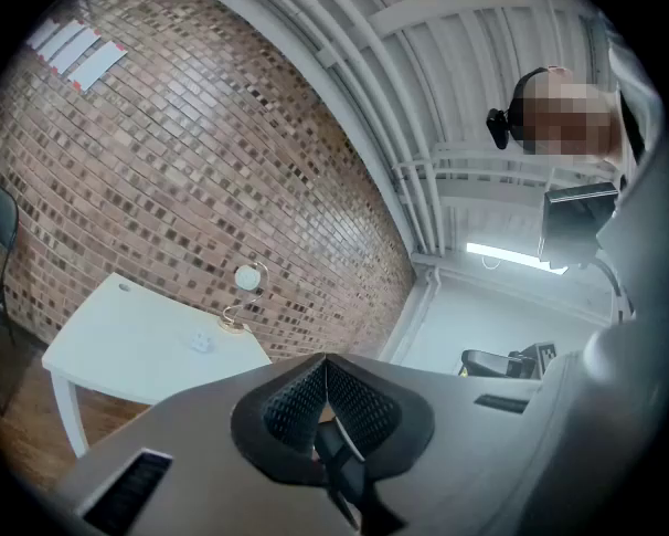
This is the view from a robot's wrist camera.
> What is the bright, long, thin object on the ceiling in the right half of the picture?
A strip light
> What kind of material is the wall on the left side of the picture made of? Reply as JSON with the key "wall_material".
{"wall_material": "brick"}
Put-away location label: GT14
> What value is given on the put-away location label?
The put-away location label gives GT14.
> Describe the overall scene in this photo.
A tilted wide-angle view shows a room with a brick wall, a white ceiling with exposed pipes, and a wooden floor. A white table with a lamp stands by the wall, and a large grey surface fills the foreground below a black gripper. A person wearing something black on their head is at the upper right.
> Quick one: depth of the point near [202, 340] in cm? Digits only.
54.1
